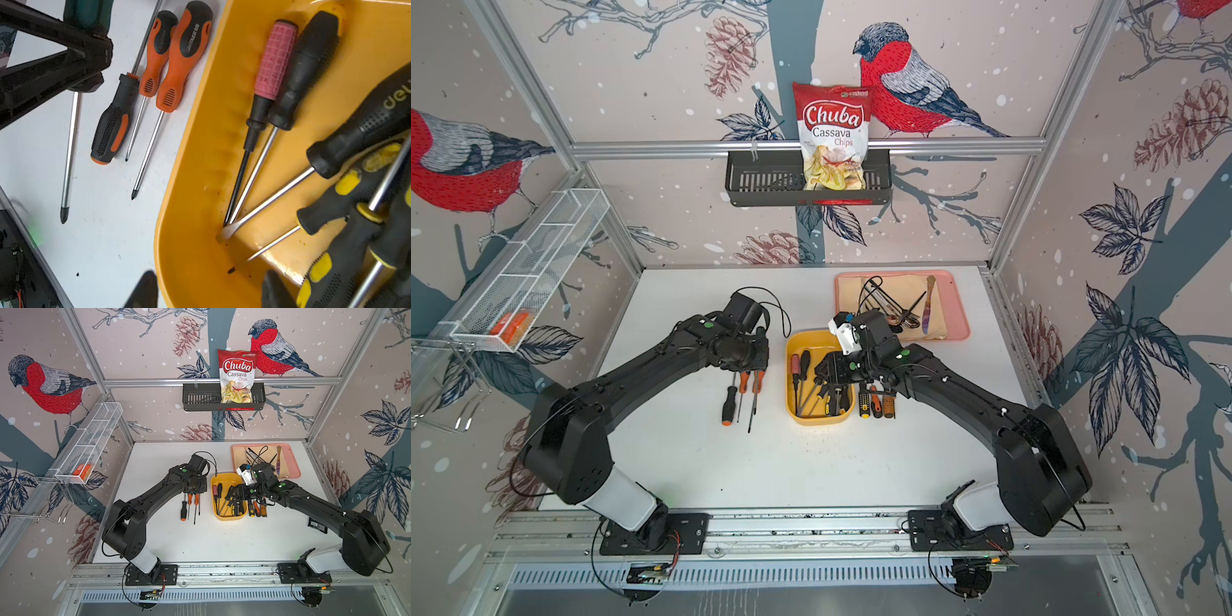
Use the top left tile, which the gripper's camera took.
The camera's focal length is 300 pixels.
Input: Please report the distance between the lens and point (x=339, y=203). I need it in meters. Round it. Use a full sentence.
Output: Seen from the camera, point (x=339, y=203) lies at a depth of 0.19 m.
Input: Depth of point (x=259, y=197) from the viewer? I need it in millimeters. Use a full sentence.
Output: Seen from the camera, point (x=259, y=197) lies at a depth of 237 mm.
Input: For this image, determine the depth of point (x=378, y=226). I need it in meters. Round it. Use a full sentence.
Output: The range from the camera to point (x=378, y=226) is 0.17 m.
